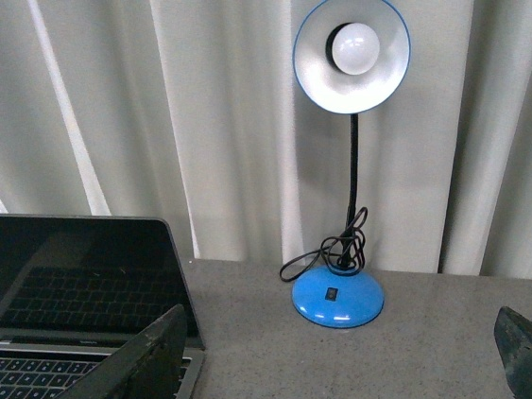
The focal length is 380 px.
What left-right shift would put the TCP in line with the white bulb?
1.5 inches to the right.
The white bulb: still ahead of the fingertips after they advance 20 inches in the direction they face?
Nope.
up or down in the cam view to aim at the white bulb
Up.
